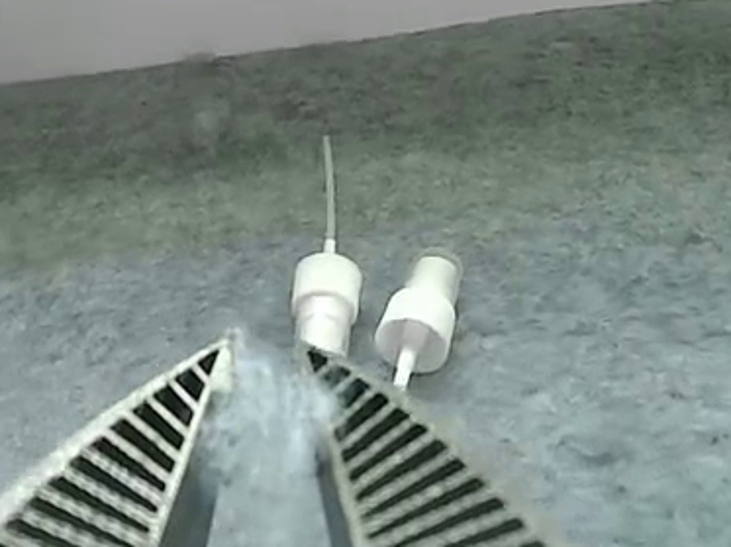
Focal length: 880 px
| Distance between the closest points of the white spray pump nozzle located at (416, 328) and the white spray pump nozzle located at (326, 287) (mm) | 9 |
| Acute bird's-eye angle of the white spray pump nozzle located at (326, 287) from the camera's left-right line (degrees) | 88 |
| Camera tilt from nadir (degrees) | 48 |
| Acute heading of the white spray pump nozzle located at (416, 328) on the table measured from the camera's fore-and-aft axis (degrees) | 28 |
